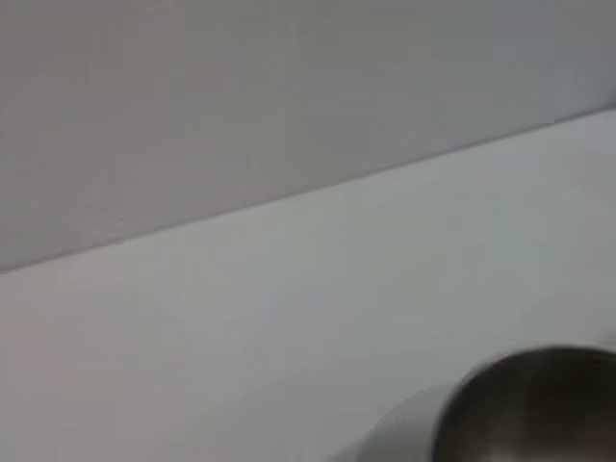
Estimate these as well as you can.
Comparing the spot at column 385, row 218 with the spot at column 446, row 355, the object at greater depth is the spot at column 385, row 218.
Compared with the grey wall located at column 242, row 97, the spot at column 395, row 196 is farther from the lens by thirteen centimetres.
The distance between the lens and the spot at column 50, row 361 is thirty-nine centimetres.
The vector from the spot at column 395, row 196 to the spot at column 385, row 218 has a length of four centimetres.
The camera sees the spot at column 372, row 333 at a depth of forty-four centimetres.
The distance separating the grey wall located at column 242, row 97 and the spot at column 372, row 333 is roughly twenty-one centimetres.
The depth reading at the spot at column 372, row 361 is forty-two centimetres.
